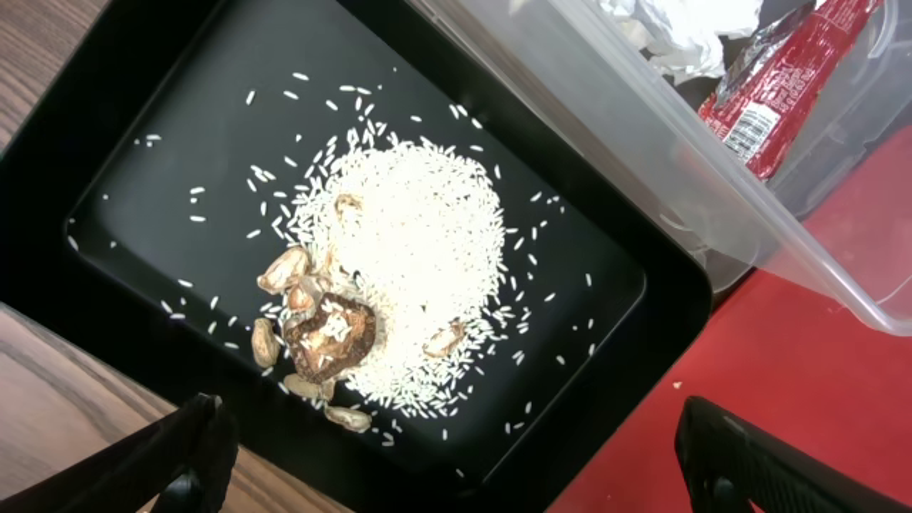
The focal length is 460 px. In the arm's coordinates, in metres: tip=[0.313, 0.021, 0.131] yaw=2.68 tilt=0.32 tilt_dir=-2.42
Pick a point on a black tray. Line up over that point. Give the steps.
Black tray: at (168, 63)
Going straight down, the gripper lands at: (420, 283)
Offset right in the image: about -0.109 m
Offset up in the image: about 0.099 m
Image right, in the arm's axes = (cos(yaw), sin(yaw)) = (cos(2.68), sin(2.68)) = (-0.895, 0.445)
Image up, in the arm's axes = (-sin(yaw), cos(yaw)) = (-0.445, -0.895)
Move = offset right * image right + offset up * image up = -0.109 * (-0.895, 0.445) + 0.099 * (-0.445, -0.895) = (0.053, -0.137) m
New position = tip + move = (0.313, 0.021) + (0.053, -0.137) = (0.366, -0.116) m
Distance to move = sqrt(0.053^2 + (-0.137)^2) = 0.147 m
Lined up before moving (within 0.02 m)? 0.147 >= 0.02, so no
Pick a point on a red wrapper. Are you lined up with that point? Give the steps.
Red wrapper: at (755, 111)
Going straight down, the gripper lands at: (420, 283)
Offset right in the image: about 0.160 m
Offset up in the image: about 0.084 m
Image right, in the arm's axes = (cos(yaw), sin(yaw)) = (cos(2.68), sin(2.68)) = (-0.895, 0.445)
Image up, in the arm's axes = (-sin(yaw), cos(yaw)) = (-0.445, -0.895)
Move = offset right * image right + offset up * image up = 0.160 * (-0.895, 0.445) + 0.084 * (-0.445, -0.895) = (-0.181, -0.004) m
New position = tip + move = (0.313, 0.021) + (-0.181, -0.004) = (0.132, 0.017) m
Distance to move = sqrt((-0.181)^2 + (-0.004)^2) = 0.181 m
Lined up (within 0.02 m)? 0.181 >= 0.02, so no
